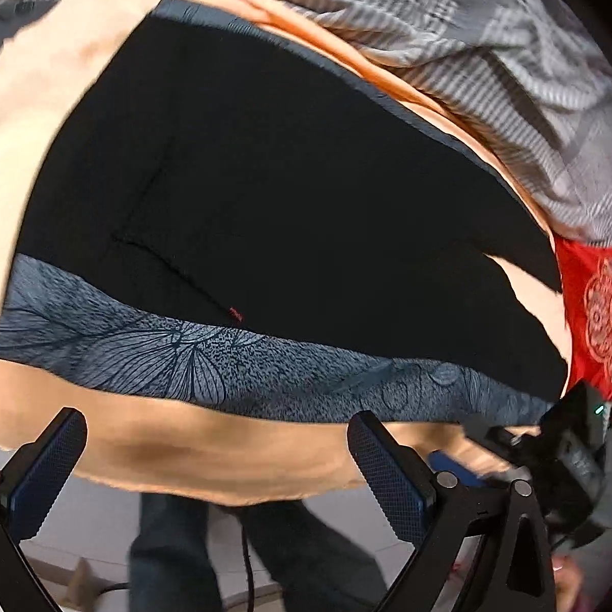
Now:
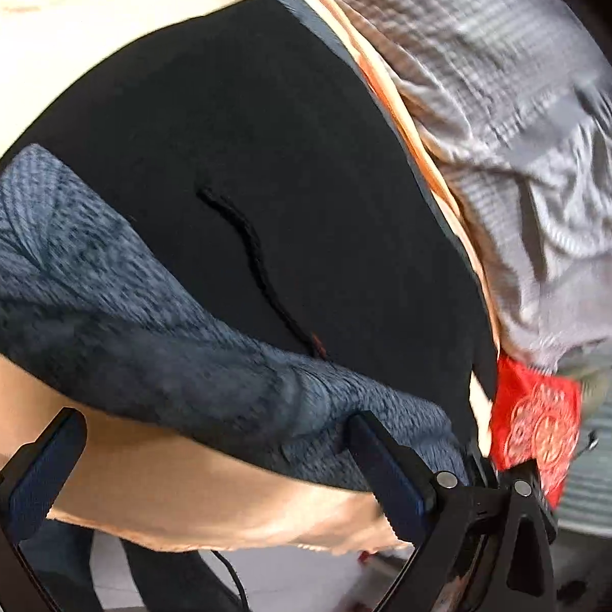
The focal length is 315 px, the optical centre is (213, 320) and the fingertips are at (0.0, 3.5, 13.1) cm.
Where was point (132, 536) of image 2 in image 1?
[204, 496]
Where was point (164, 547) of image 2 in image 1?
[237, 502]
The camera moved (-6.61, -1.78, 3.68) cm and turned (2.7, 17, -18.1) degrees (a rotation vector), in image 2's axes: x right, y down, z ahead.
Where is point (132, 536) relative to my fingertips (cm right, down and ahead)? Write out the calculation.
Match in image 1: (204, 496)
Lens distortion: large, but it mostly cancels out here
With the camera's turn undone = (204, 496) rotated by (-2.7, -17, 18.1) degrees = (42, 503)
Parallax in x = 42 - 132 = -90 px
Pixels from centre = 42 - 213 = -171 px
Depth = (focal length · move right - pixels from centre · move ahead) / parallax = (315 · (-6.61) - (-171) · 3.68) / (-90) = (-2082.15 - (-629.28)) / (-90) = -1452.87 / (-90) = 16.1 cm
Right of the camera ≈ -5.2 cm
Down from the camera ≈ 13.8 cm
Offset = (right, down, depth) - fingertips = (-5.2, 13.8, 16.1) - (0.0, 3.5, 13.1) = (-5.2, 10.3, 3.0) cm
Between the fingers? no
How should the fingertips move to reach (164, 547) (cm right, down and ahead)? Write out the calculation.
Match in image 1: (237, 502)
Lens distortion: large, but it mostly cancels out here
With the camera's turn undone = (237, 502) rotated by (-2.7, -17, 18.1) degrees = (77, 515)
Parallax in x = 77 - 164 = -87 px
Pixels from centre = 77 - 213 = -136 px
Depth = (focal length · move right - pixels from centre · move ahead) / parallax = (315 · (-6.61) - (-136) · 3.68) / (-87) = (-2082.15 - (-500.48)) / (-87) = -1581.67 / (-87) = 18.2 cm
Right of the camera ≈ -3.5 cm
Down from the camera ≈ 16.4 cm
Offset = (right, down, depth) - fingertips = (-3.5, 16.4, 18.2) - (0.0, 3.5, 13.1) = (-3.5, 12.9, 5.1) cm
Between the fingers? no
